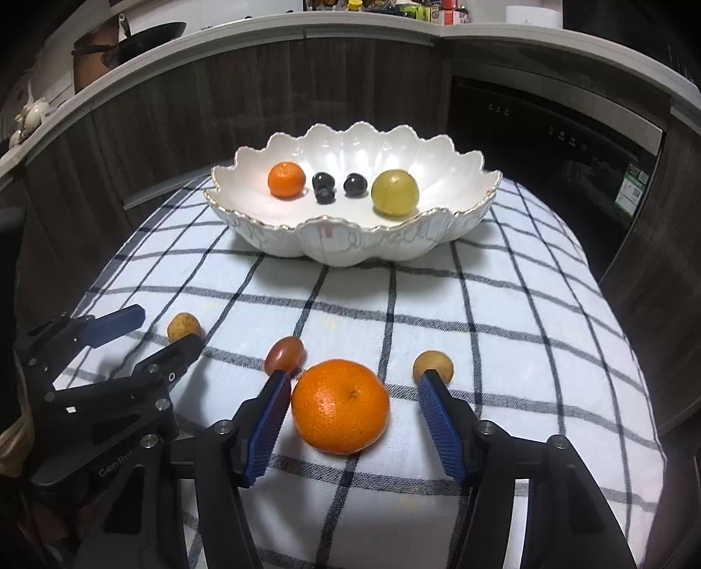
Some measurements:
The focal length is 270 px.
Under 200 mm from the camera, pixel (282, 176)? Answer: no
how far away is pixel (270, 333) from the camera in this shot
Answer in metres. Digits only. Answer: 0.177
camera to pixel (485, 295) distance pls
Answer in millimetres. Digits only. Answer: 197
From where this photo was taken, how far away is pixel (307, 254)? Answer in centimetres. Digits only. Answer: 18.4
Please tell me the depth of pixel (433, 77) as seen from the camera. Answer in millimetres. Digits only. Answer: 555
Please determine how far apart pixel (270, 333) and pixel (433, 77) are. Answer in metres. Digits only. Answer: 0.824
